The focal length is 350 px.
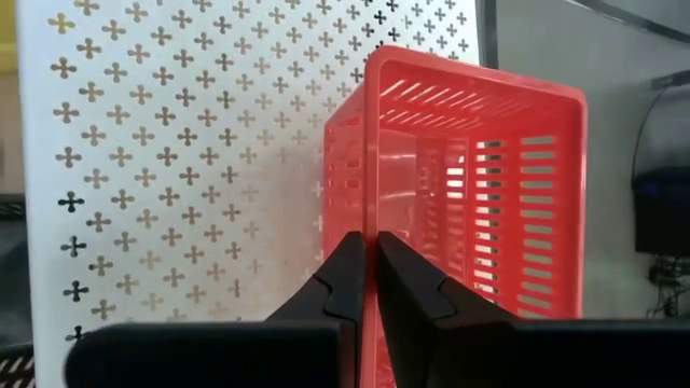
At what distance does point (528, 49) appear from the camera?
1.693m

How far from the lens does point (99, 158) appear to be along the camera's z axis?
0.579 feet

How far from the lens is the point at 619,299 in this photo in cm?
193.0

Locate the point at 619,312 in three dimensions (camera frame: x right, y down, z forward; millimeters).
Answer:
(1540, 668, 1927)

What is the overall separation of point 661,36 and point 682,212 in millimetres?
1195

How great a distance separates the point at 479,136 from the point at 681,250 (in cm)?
245.0

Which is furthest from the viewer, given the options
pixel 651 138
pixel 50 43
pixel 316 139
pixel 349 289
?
pixel 651 138

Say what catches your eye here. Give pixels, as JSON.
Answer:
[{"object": "red mesh basket", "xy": [474, 194]}]

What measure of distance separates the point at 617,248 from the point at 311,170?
233.4 centimetres

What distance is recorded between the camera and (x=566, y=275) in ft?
0.528

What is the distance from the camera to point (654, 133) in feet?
7.052

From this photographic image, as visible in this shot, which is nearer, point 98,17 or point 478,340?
point 478,340

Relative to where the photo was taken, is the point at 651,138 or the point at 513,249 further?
the point at 651,138

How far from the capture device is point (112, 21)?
0.180 m

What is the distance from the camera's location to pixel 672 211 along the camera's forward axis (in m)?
1.903

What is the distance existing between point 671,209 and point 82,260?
2.602 m

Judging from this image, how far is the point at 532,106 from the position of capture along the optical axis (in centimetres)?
15.8

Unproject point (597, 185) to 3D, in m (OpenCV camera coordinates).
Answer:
(1.384, -0.032, 1.881)
